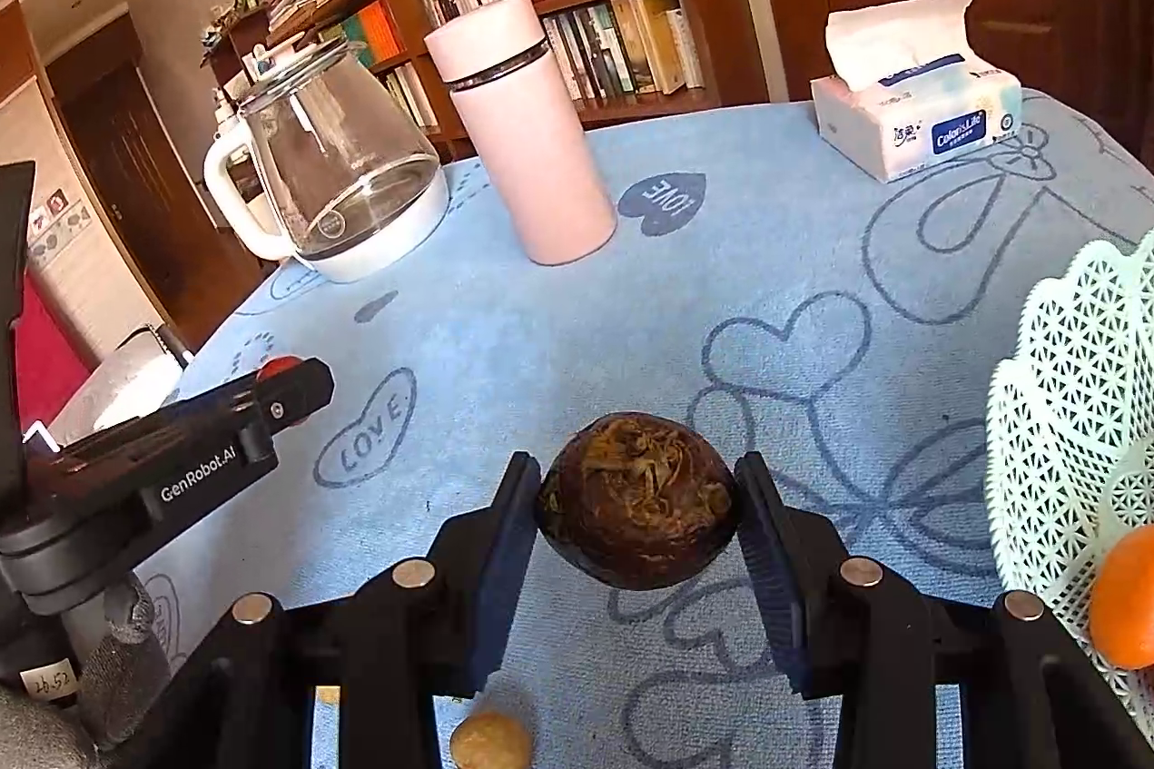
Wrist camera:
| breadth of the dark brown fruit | 3.9 centimetres |
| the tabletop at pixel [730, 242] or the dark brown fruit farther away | the tabletop |
